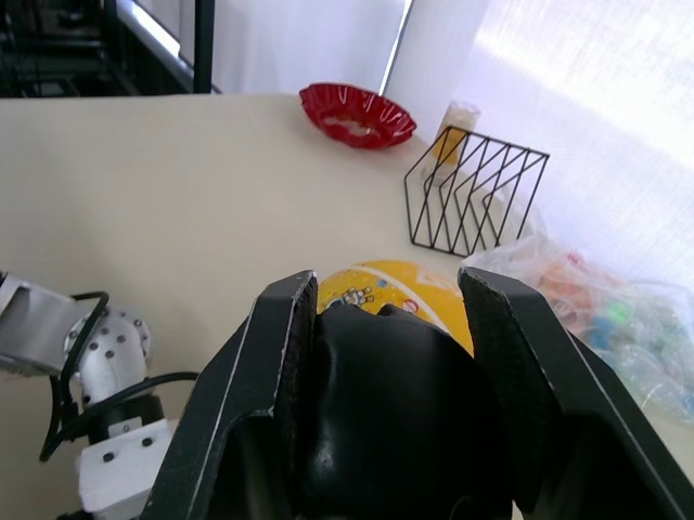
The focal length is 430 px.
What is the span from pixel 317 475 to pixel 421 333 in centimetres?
3.3

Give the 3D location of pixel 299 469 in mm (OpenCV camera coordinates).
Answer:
(-7, 32, 65)

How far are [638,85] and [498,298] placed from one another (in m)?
0.775

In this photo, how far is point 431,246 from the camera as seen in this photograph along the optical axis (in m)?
0.625

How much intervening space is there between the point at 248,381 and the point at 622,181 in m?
0.805

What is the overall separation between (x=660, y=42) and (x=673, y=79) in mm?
59

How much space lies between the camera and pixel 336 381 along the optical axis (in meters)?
0.071

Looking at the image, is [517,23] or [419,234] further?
[517,23]

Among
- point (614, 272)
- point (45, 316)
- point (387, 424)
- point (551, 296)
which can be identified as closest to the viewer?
point (387, 424)

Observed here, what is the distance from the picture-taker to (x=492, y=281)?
0.270 ft

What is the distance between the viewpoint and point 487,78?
33.56 inches

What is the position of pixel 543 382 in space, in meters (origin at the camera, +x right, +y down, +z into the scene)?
(0.028, 0.018, 0.060)

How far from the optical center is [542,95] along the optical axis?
774mm

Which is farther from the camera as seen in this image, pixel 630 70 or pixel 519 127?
pixel 519 127

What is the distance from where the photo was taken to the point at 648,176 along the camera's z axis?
66.6 centimetres

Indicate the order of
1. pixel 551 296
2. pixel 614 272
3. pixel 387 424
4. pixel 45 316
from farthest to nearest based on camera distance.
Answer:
pixel 614 272 > pixel 551 296 > pixel 45 316 > pixel 387 424

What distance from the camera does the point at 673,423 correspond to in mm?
490

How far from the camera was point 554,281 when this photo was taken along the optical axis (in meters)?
0.597

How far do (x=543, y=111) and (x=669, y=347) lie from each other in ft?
1.494

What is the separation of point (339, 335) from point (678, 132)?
0.768m

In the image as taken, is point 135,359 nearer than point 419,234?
Yes

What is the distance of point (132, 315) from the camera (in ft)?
1.043

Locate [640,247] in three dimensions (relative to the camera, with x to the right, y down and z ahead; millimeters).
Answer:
(482, -20, 695)
